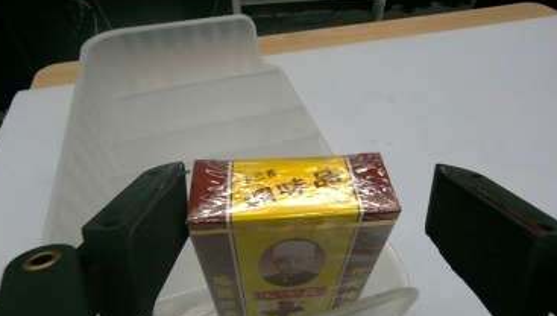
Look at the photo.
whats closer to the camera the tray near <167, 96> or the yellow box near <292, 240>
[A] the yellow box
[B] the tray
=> [A]
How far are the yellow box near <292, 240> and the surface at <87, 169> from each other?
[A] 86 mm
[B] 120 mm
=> [B]
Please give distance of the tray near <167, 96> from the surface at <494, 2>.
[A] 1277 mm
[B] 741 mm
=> [A]
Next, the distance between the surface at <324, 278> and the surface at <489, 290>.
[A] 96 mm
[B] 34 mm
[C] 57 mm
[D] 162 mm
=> [C]
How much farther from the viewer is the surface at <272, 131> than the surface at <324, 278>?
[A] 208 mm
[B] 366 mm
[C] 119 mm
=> [C]
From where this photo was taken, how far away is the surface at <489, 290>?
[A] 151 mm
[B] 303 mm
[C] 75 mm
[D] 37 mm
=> [C]
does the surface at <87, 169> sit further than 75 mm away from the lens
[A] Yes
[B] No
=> [A]
